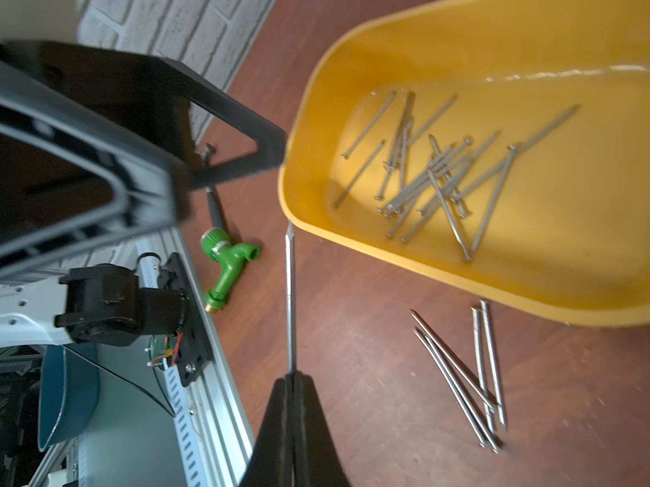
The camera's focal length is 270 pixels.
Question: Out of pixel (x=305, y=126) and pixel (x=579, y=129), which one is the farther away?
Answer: pixel (x=305, y=126)

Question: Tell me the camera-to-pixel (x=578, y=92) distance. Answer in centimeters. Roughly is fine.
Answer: 19

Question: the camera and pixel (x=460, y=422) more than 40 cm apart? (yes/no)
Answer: no

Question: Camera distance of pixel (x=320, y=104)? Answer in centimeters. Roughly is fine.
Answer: 27

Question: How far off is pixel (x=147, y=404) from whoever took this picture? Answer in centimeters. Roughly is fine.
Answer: 41

